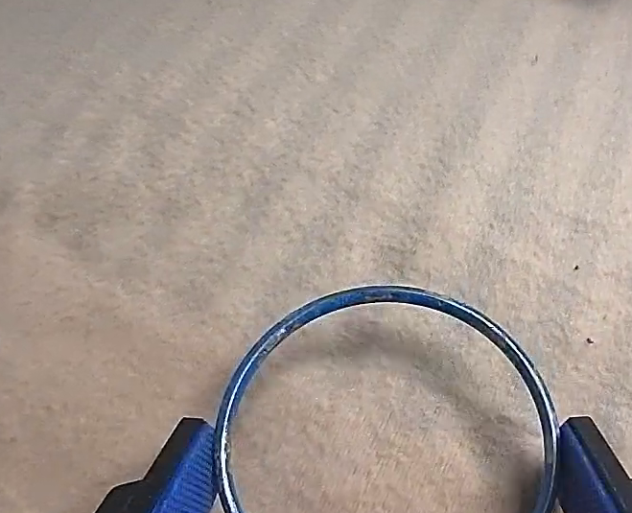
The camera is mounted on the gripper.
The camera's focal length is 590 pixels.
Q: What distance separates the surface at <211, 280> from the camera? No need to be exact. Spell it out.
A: Fifteen centimetres
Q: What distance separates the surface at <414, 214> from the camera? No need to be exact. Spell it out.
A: Fifteen centimetres
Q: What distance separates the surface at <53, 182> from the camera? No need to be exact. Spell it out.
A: Eighteen centimetres
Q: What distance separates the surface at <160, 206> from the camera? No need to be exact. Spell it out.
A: Seventeen centimetres
